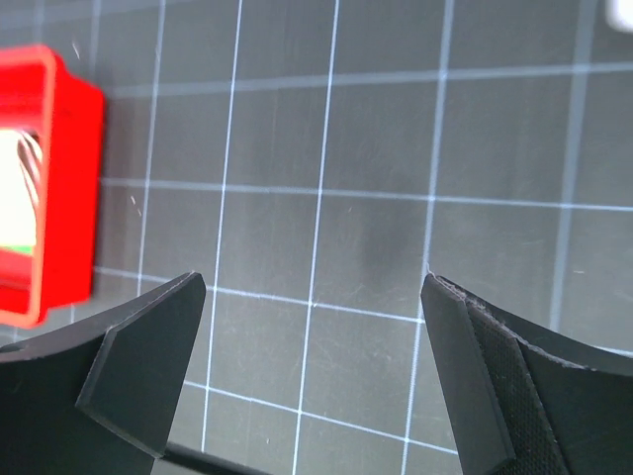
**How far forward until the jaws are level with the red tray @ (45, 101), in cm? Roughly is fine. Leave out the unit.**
28

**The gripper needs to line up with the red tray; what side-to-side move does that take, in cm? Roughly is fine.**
28 left

